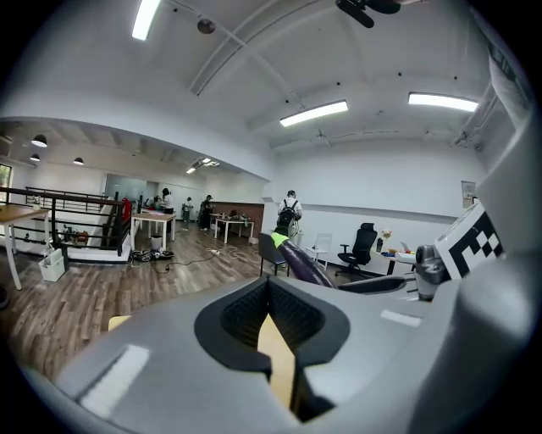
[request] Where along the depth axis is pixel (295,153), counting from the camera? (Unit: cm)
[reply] About 381 cm.
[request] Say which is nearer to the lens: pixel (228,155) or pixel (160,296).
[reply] Pixel (160,296).
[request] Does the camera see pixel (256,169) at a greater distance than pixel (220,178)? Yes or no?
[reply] No.
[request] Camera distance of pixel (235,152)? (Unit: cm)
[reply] About 298 cm.
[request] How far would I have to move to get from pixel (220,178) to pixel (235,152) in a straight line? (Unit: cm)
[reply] About 372 cm.
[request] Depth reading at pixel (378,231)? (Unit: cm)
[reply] About 243 cm.
